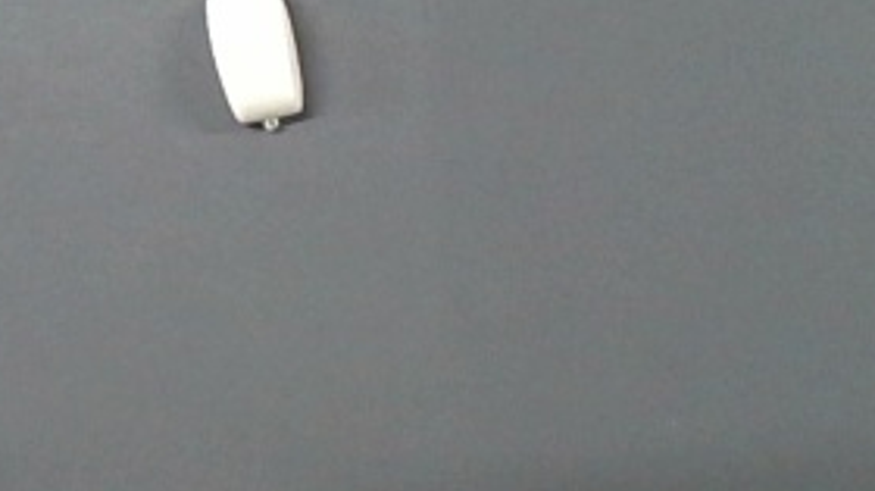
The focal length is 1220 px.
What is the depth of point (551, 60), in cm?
57.9
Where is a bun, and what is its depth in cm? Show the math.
Pixel: (257, 54)
Endpoints: (213, 65), (298, 48)
Size in pixels = √((298 - 213)² + (65 - 48)²) = 87 px
True size ≈ 4.0 cm
Depth = focal length · true size / size in pixels = 1220 · 4.0 / 87 = 56.1 cm
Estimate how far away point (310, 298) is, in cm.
60.1
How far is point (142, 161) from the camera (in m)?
0.59
